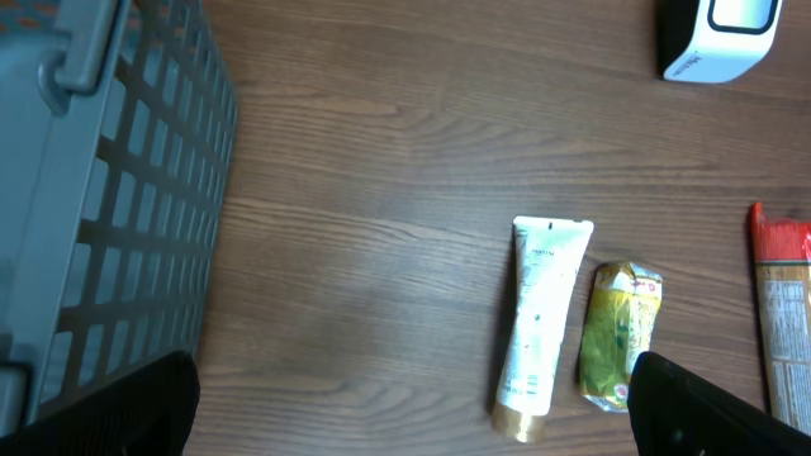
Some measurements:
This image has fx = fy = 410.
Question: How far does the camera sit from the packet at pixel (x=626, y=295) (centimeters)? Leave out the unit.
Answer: 39.1

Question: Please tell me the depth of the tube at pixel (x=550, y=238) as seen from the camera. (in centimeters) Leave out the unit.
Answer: 40.0

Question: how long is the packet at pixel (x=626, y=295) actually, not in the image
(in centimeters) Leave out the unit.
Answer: 14.1

